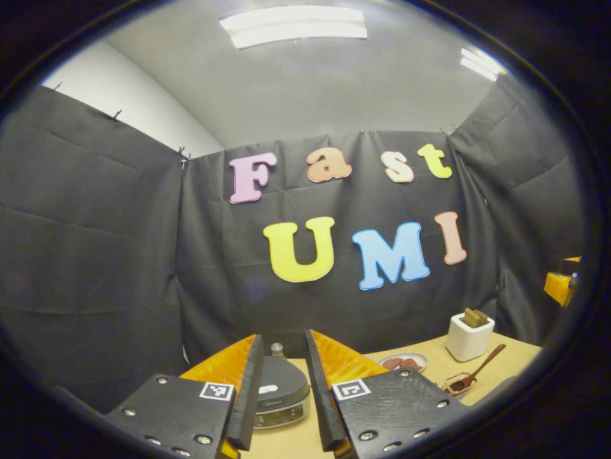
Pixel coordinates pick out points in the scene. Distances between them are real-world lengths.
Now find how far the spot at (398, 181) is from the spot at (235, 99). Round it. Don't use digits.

two hundred fifty-five centimetres

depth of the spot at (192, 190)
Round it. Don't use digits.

one hundred fifteen centimetres

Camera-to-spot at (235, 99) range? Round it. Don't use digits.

two hundred sixteen centimetres

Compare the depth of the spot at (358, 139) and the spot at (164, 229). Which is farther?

the spot at (358, 139)

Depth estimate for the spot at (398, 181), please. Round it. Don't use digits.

one hundred one centimetres

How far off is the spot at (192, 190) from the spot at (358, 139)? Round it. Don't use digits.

one hundred thirteen centimetres

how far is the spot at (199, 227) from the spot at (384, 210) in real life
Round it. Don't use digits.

one hundred two centimetres

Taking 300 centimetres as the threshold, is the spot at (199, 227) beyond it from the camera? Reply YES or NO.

NO

